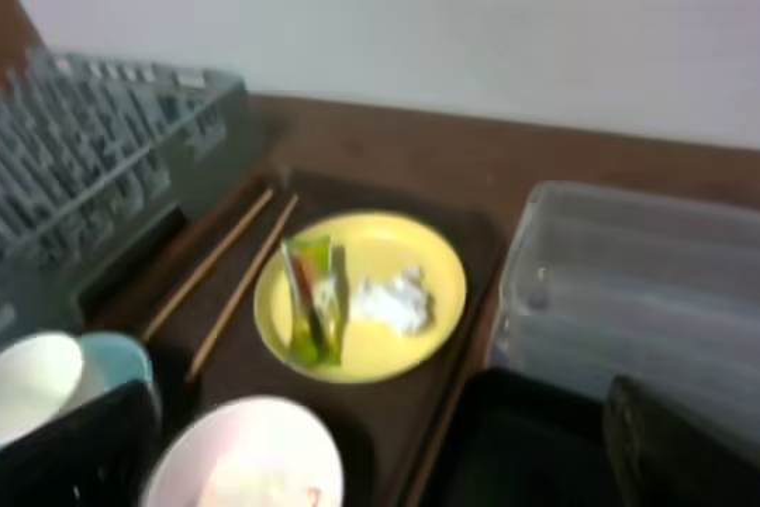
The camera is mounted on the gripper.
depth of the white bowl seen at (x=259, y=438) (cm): 31.8
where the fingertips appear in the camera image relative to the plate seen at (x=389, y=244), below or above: below
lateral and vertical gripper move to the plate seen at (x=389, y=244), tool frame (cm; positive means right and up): (+1.6, -11.1)
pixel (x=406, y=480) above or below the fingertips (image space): below
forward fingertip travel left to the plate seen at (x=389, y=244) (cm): 34.5
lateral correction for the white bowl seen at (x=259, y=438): left
